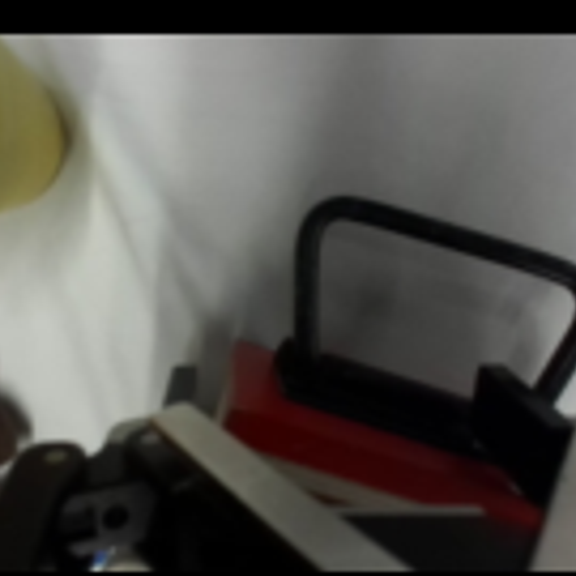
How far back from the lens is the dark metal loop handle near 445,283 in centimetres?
21.4 cm
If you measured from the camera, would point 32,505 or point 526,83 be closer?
Point 32,505
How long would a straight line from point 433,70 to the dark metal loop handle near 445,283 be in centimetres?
8.1 cm
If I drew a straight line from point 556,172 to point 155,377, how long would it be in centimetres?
17.7 cm
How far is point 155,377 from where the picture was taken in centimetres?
21.2 cm
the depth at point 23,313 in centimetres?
20.4 cm
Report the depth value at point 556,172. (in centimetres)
21.1 cm
